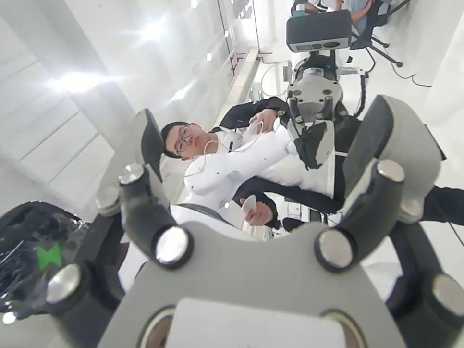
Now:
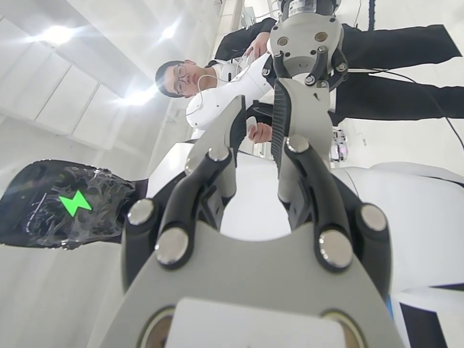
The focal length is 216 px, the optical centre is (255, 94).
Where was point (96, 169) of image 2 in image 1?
[80, 221]
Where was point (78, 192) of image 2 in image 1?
[56, 243]
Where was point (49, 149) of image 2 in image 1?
[18, 197]
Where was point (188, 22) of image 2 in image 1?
[199, 88]
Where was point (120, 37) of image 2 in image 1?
[134, 92]
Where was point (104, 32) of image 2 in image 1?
[121, 86]
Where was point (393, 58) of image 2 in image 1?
hidden
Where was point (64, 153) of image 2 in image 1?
hidden
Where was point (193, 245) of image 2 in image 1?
on the gripper
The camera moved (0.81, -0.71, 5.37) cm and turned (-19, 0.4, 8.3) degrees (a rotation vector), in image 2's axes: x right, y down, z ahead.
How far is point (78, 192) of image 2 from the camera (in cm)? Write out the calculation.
In image 1: (56, 243)
Lens distortion: small
Without the rotation = (56, 243) rotated by (19, -0.4, -8.3) degrees = (101, 177)
Parallax in x = 101 - 78 = 23 px
Pixels from centre = 101 - 255 = -154 px
Depth = (focal length · move right - pixels from centre · move ahead) / parallax = (216 · 0.81 - (-154) · 5.37) / 23 = (174.96 - (-826.98)) / 23 = 1001.94 / 23 = 43.6 cm
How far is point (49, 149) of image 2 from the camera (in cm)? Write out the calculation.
In image 1: (18, 197)
Lens distortion: small
Without the rotation = (18, 197) rotated by (19, -0.4, -8.3) degrees = (52, 148)
Parallax in x = 52 - 49 = 3 px, too small to triangulate
Depth by eye ≈ 321.2 cm
